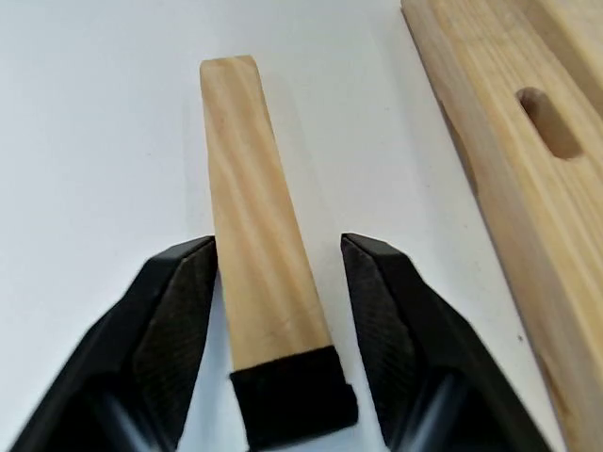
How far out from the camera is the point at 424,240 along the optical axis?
0.107m

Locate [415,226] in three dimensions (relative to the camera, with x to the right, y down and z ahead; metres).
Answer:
(0.044, -0.005, 0.109)

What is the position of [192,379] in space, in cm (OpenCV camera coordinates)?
(-2.7, 3.6, 7.3)

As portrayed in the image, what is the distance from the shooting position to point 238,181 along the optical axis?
0.099 meters

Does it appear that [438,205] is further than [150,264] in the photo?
Yes

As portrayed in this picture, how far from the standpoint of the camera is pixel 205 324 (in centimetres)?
8.4

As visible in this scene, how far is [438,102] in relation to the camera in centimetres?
13.4

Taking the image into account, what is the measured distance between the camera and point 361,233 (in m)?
0.108

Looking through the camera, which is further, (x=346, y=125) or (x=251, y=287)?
(x=346, y=125)

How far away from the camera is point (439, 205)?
11.2 centimetres

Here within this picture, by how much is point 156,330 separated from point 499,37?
6.44 inches

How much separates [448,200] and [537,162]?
2.9 cm

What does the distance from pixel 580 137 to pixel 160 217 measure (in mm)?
153

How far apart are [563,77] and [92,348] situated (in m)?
0.174

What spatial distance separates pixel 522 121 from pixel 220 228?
108 mm

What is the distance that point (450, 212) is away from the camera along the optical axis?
11.1 centimetres

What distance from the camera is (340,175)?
0.118m

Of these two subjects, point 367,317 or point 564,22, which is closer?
point 367,317

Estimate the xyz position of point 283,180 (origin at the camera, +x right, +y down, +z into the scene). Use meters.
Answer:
(-0.006, -0.020, 0.098)

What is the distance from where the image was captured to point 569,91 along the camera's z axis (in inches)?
4.13

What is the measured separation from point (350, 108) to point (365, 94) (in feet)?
0.038
